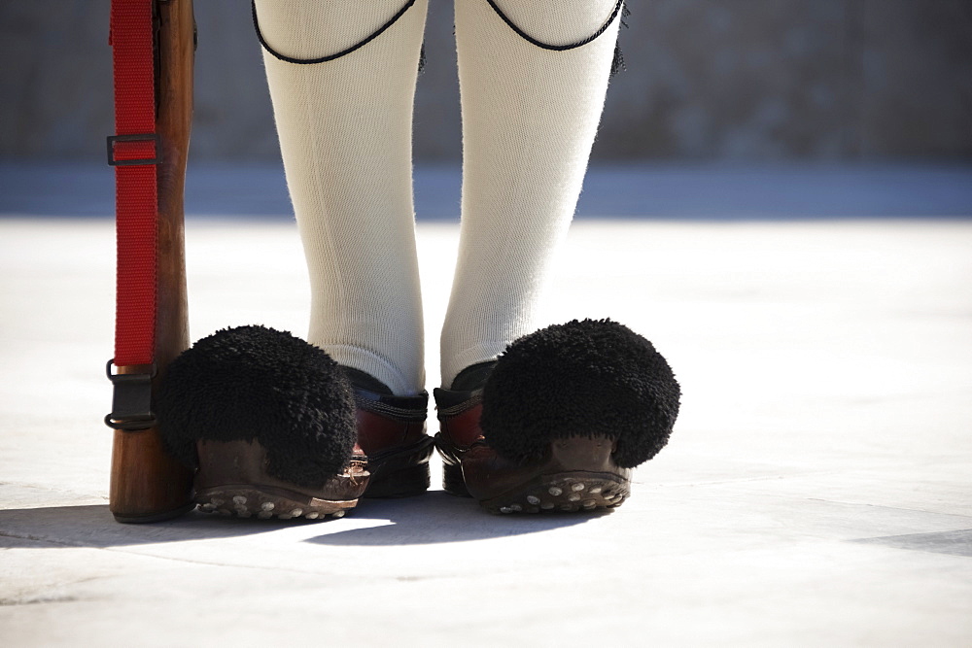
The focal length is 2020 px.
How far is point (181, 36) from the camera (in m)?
1.62
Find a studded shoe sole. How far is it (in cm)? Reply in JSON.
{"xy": [546, 478], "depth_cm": 159.3}
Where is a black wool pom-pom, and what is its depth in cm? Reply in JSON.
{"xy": [260, 402], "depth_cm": 155.2}
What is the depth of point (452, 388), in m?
1.73
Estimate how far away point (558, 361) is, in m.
1.60
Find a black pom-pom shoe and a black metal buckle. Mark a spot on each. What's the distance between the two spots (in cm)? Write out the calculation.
Black pom-pom shoe: at (558, 421), depth: about 158.0 cm
Black metal buckle: at (131, 400), depth: about 158.9 cm
Offset in the image plane: about 33.6 cm
Depth offset = 158.9 - 158.0 = 0.9 cm
Distance = sqrt(offset in the image plane^2 + depth offset^2) = sqrt(33.6^2 + 0.9^2) = 33.6 cm
